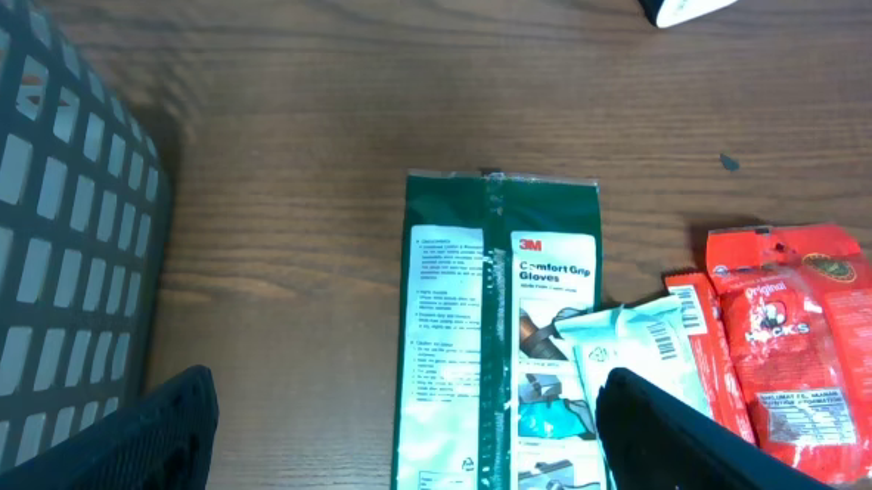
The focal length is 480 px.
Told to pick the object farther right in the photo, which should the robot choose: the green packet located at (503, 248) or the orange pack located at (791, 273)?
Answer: the orange pack
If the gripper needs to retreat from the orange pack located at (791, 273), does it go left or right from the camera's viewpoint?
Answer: left
